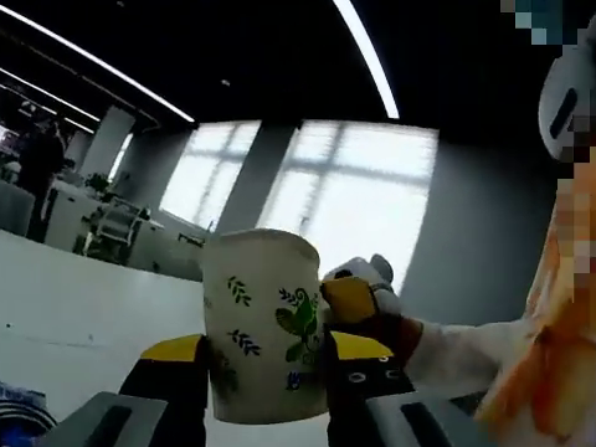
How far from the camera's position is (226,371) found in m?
0.091

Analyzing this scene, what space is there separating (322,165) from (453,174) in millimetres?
1439

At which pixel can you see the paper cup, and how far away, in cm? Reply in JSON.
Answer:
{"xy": [263, 323], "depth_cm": 9.8}

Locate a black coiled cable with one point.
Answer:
(18,421)

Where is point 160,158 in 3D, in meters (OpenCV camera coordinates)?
(-2.788, -1.351, 4.743)

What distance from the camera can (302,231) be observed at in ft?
9.090

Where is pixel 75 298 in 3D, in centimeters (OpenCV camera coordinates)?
(-57.5, 20.3, 48.1)

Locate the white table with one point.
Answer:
(24, 317)

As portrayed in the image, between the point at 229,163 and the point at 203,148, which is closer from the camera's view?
the point at 229,163

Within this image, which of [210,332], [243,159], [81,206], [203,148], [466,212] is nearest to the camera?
[210,332]

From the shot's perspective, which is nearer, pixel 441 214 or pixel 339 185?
pixel 441 214

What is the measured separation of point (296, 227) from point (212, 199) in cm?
148.6

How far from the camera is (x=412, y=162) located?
2402 millimetres

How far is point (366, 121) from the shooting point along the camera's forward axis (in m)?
2.786

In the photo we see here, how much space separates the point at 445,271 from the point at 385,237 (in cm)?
64.5

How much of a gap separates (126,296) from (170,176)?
422.0cm

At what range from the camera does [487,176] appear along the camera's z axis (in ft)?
6.468

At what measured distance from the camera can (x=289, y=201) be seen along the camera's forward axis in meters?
2.957

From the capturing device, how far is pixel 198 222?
3.620 meters

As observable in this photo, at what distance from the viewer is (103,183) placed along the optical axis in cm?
275.5
